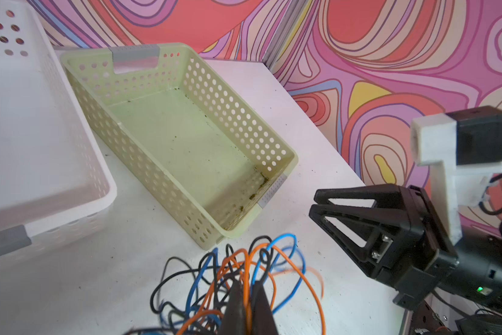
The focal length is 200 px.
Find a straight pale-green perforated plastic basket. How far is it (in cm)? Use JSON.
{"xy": [212, 161], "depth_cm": 37.0}
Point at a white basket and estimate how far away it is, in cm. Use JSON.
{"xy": [34, 187], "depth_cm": 22.9}
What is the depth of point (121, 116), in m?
0.330
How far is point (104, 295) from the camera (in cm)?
21.2
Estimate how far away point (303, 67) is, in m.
0.680
